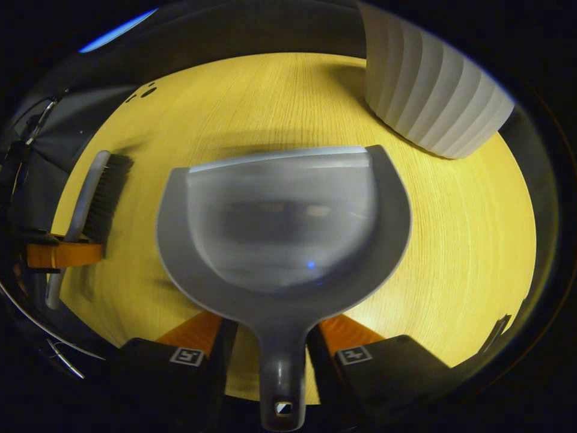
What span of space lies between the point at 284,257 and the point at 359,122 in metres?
0.22

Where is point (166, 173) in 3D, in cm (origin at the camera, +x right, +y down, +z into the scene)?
(-16.4, -6.9, 21.8)

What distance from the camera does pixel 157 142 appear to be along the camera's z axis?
9.33 inches

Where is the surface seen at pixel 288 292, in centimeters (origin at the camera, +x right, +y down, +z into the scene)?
(0.1, 7.2, 15.0)

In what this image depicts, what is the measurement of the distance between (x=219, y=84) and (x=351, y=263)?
403 millimetres

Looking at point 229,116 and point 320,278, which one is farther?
point 229,116

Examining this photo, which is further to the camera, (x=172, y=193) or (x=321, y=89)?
(x=321, y=89)

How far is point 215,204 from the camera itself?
6.83 inches

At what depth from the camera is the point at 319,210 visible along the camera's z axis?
173 mm

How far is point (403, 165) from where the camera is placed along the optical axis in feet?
0.66

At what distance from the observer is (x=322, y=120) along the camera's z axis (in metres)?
0.23

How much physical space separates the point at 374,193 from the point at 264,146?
0.14 meters

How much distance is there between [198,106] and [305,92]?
0.18m

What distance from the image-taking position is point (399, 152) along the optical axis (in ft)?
0.68

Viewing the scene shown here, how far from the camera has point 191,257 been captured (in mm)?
148

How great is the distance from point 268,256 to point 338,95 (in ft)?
0.95

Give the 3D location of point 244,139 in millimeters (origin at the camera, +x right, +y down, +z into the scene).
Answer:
(-54, -113, 225)

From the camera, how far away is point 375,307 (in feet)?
0.51

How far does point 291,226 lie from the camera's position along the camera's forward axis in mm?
171

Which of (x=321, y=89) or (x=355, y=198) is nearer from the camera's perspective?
(x=355, y=198)
